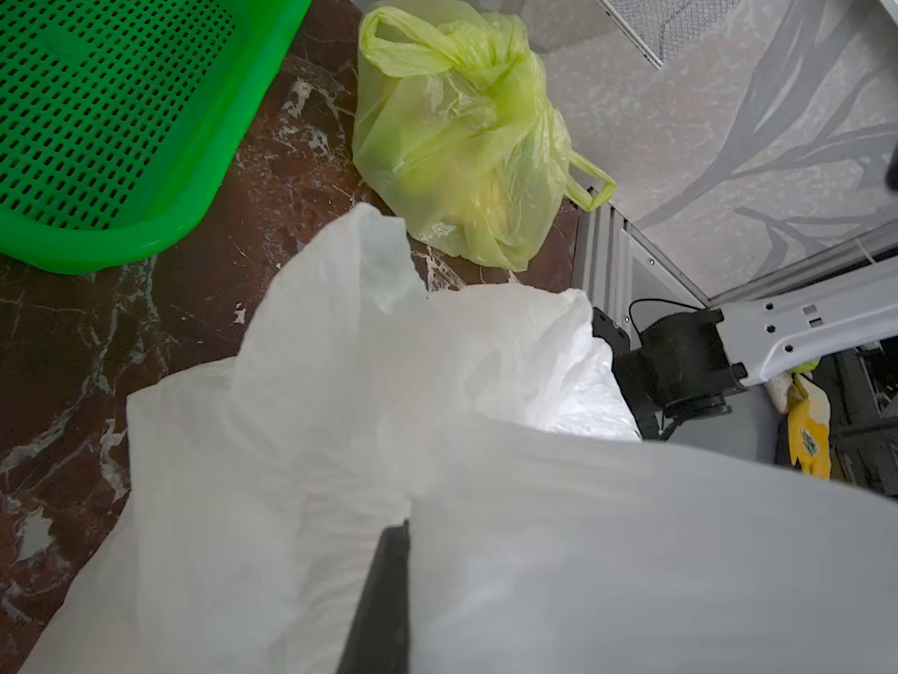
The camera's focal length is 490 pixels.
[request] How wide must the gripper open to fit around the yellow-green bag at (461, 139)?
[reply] 176 mm
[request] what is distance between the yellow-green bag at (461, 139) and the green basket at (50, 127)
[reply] 302 mm
